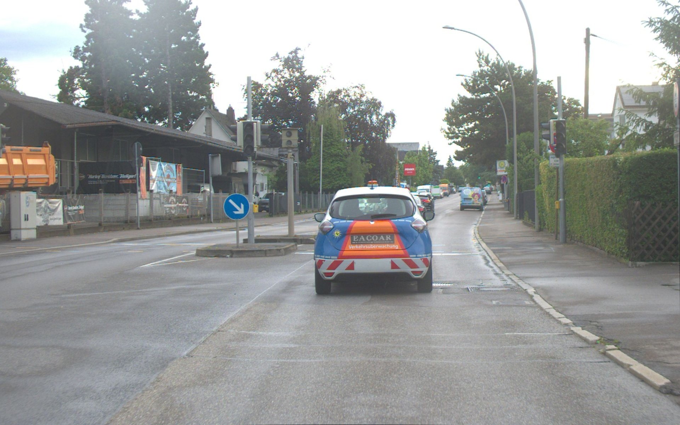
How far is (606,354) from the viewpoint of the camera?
11203 mm

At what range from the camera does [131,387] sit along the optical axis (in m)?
9.14

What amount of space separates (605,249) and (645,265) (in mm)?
5203

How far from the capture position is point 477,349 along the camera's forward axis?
1142cm

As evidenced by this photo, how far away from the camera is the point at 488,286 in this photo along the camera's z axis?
18.2 meters

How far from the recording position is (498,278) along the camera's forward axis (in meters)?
19.5

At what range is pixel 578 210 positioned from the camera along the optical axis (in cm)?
3133

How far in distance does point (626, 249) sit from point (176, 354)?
45.6ft

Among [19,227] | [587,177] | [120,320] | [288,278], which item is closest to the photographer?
[120,320]

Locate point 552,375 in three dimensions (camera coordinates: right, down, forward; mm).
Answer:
(1730, 1342, 9776)

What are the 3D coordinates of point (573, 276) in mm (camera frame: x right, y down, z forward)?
(3809, 1090, 19620)

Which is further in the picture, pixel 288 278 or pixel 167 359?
pixel 288 278

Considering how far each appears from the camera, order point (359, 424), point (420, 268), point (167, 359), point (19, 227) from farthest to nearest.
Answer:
1. point (19, 227)
2. point (420, 268)
3. point (167, 359)
4. point (359, 424)

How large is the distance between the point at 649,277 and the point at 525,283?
214 centimetres

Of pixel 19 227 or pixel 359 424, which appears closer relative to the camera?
pixel 359 424

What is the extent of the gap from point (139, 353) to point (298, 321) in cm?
325

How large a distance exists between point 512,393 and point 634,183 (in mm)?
13375

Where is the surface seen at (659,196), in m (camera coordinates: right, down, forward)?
(5.72, -0.22, 21.56)

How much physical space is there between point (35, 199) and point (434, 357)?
83.5 feet

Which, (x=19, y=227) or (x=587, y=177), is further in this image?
(x=19, y=227)

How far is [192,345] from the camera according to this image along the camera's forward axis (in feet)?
37.9

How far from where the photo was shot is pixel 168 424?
7727 millimetres

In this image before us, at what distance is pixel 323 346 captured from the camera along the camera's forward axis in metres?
11.6
